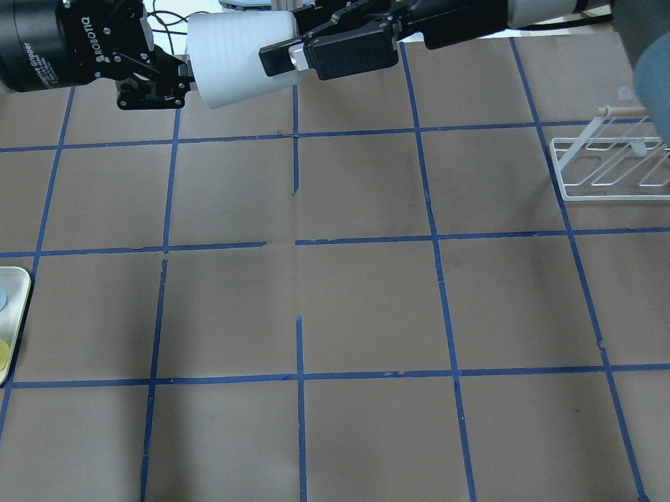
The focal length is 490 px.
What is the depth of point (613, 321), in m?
0.796
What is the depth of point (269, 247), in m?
0.883
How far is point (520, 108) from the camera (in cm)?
98.2
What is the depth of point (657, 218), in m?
0.868
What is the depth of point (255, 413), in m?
0.768
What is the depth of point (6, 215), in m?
0.945
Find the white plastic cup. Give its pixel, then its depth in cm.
(225, 60), 38.7 cm
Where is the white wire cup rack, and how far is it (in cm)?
(623, 158), 89.8 cm
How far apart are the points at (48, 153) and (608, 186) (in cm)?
108.5
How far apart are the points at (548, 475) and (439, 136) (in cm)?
61.3
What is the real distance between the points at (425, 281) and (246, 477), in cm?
42.8
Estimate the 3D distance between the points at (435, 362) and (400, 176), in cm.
35.3
